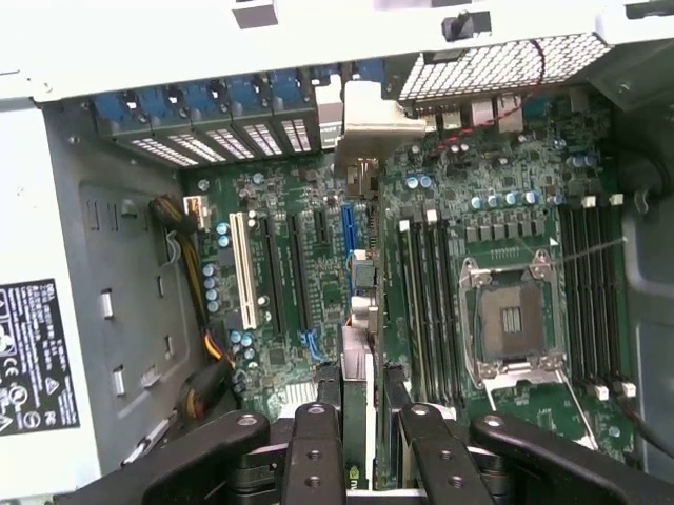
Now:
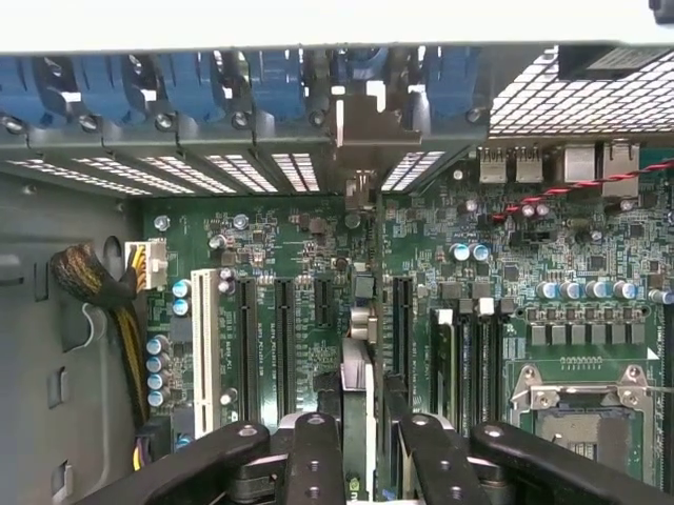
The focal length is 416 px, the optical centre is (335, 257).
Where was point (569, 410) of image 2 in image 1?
[499, 285]
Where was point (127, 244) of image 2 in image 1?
[185, 199]
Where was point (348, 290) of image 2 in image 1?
[337, 219]
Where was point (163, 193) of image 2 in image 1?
[205, 162]
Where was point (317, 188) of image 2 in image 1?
[309, 148]
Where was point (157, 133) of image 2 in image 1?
[220, 114]
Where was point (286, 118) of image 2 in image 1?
[289, 99]
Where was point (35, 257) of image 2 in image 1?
[139, 203]
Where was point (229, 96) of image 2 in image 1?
[257, 90]
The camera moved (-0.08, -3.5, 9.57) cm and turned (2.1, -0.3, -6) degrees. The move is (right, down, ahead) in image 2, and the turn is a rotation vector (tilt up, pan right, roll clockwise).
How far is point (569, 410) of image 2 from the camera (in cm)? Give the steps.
Same point in image 1: (499, 285)
Lens distortion: small
Without the rotation = (499, 285) rotated by (-2.1, 0.3, 6) degrees = (498, 318)
Parallax in y = 318 - 410 = -92 px
Pixels from centre = 318 - 257 = 61 px
Depth = (focal length · move down - pixels from centre · move ahead) / parallax = (416 · (-3.5) - 61 · 9.57) / (-92) = (-1456 - 583.77) / (-92) = -2039.77 / (-92) = 22.2 cm
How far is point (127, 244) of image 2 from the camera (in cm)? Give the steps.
Same point in image 1: (185, 199)
Lens distortion: small
Without the rotation = (185, 199) rotated by (-2.1, 0.3, 6) degrees = (194, 199)
Parallax in x = 194 - 127 = 67 px
Pixels from centre = 194 - 335 = -141 px
Depth = (focal length · move right - pixels from centre · move ahead) / parallax = (416 · (-0.08) - (-141) · 9.57) / 67 = (-33.28 - (-1349.37)) / 67 = 1316.09 / 67 = 19.6 cm
